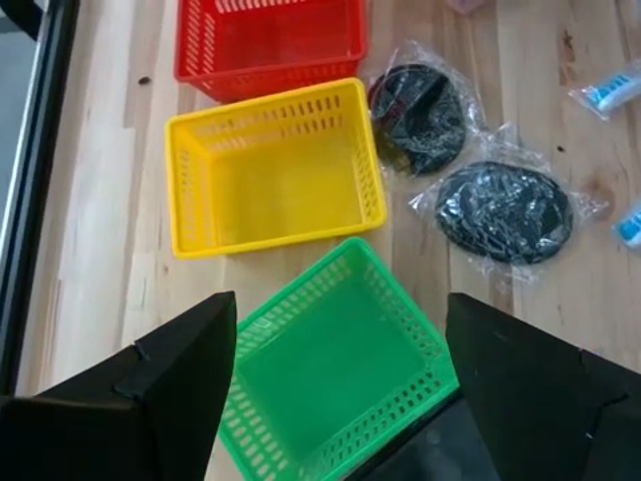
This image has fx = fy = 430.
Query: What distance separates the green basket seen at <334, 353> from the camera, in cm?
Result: The image puts the green basket seen at <334, 353> at a depth of 32.7 centimeters.
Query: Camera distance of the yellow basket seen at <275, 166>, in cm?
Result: The estimated depth of the yellow basket seen at <275, 166> from the camera is 36.6 centimeters.
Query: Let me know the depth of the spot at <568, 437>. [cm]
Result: The camera sees the spot at <568, 437> at a depth of 6.6 centimeters.
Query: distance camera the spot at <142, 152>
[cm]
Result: Looking through the camera, the spot at <142, 152> is about 39.0 centimeters away.
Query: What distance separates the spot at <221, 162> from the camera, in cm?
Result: The z-distance from the camera to the spot at <221, 162> is 37.2 centimeters.
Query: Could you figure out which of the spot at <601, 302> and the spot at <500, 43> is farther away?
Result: Between the spot at <601, 302> and the spot at <500, 43>, the more distant from the lens is the spot at <500, 43>.
